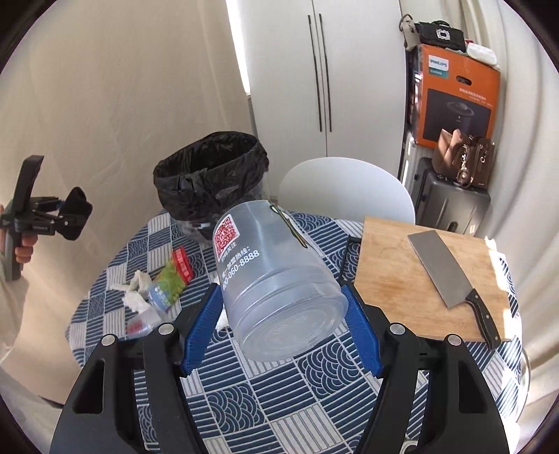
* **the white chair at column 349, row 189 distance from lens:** 56.5 centimeters
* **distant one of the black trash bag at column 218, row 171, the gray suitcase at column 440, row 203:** The gray suitcase
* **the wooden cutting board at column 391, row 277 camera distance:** 33.1 centimeters
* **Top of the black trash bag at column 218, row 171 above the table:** 19.2 centimeters
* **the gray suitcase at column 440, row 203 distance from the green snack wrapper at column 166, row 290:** 103.3 centimeters
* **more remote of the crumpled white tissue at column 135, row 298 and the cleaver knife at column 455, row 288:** The crumpled white tissue
